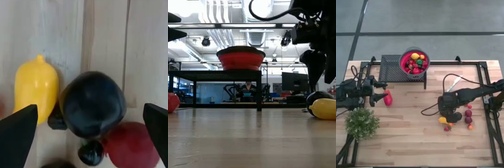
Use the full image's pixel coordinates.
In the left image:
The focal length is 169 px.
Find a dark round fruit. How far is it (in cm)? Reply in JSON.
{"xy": [92, 111], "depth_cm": 12.6}
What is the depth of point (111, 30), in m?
0.17
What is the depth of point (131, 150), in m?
0.14
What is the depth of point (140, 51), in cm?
17.1
